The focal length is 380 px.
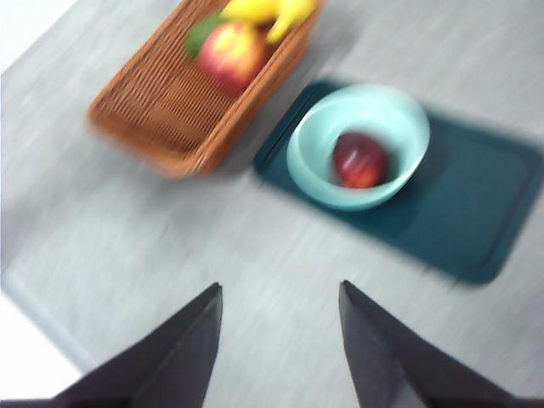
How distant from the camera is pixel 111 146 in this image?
1.694 feet

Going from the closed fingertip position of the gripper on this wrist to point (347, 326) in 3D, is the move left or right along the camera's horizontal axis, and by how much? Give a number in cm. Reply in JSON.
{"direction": "right", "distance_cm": 1.8}

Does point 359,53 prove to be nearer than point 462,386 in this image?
No

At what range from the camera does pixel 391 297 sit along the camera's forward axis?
34.1 centimetres

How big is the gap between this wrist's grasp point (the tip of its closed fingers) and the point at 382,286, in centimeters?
24.6

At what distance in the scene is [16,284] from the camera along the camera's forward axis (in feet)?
1.50

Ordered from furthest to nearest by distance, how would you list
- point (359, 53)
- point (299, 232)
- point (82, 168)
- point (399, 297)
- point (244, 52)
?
1. point (82, 168)
2. point (359, 53)
3. point (244, 52)
4. point (299, 232)
5. point (399, 297)

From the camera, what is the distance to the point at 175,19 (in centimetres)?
50.8

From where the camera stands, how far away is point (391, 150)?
38.3 cm

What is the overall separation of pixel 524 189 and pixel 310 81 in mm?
261

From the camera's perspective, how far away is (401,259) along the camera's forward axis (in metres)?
0.35

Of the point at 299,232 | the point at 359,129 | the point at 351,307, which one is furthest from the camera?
the point at 299,232

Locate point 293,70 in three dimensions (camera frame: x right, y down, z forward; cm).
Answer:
(1.9, -16.9, 49.1)

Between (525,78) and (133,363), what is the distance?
0.46 m

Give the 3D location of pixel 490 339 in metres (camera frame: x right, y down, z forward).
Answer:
(0.169, 0.109, 0.307)

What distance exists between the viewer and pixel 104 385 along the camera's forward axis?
70 millimetres

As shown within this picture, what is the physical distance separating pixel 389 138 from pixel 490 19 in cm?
20.9

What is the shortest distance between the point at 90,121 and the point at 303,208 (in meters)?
0.27

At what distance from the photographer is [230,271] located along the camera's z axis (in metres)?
0.39

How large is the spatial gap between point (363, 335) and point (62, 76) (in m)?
0.68

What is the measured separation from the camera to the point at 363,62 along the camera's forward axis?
466 mm

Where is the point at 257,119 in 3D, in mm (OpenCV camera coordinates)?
(-27, -103, 472)

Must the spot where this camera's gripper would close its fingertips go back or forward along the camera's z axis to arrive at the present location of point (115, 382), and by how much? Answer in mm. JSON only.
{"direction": "back", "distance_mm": 52}

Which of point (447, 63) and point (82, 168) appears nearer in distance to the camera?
point (447, 63)

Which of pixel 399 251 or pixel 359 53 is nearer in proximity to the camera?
pixel 399 251

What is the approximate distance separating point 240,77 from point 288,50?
63 millimetres

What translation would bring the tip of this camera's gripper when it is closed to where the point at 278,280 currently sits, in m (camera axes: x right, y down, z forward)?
(-0.001, 0.047, 0.251)
